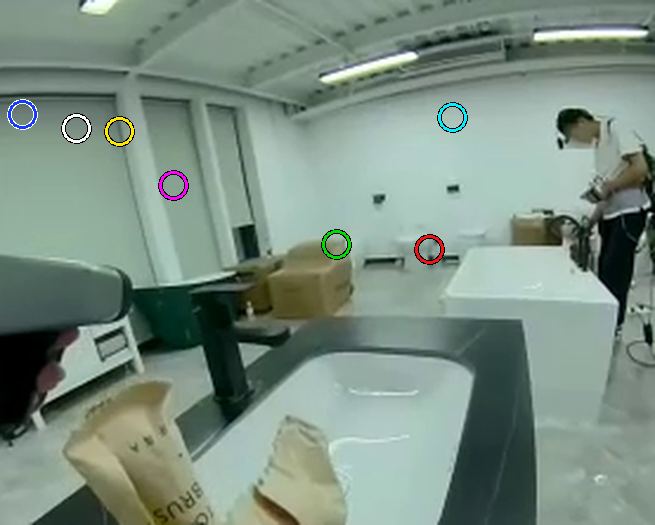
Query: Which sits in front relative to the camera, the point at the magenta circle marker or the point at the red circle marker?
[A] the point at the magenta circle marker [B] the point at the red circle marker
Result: A
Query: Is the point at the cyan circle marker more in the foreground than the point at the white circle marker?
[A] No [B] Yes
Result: A
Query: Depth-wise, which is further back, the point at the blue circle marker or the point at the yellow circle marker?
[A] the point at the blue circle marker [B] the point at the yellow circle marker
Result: B
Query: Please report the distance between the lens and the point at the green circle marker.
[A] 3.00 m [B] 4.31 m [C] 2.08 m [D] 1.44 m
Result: B
